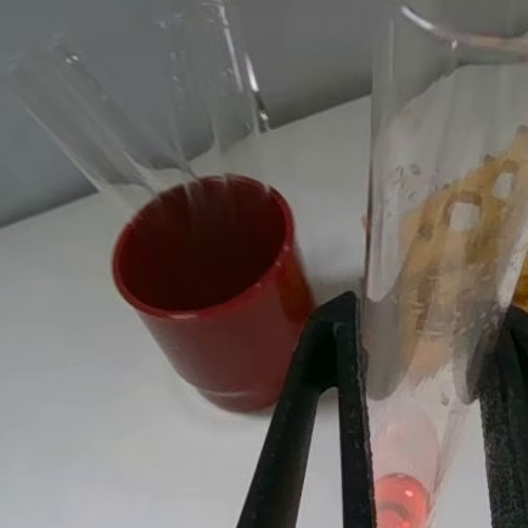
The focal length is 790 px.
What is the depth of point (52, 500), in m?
0.39
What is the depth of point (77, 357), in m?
0.43
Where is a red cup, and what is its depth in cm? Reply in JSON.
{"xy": [208, 269], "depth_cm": 38.2}
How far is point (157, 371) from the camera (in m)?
0.42
